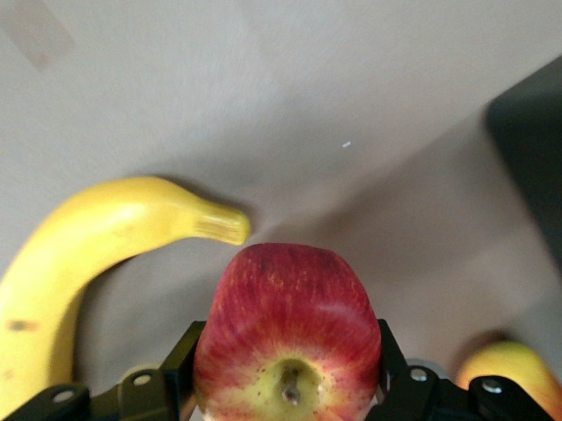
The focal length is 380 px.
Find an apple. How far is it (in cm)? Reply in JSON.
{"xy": [288, 342], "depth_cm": 11.6}
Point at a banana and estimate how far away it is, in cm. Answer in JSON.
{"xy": [91, 258], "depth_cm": 16.9}
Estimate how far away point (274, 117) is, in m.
0.197
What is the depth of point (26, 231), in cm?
20.0
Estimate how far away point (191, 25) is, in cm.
18.4
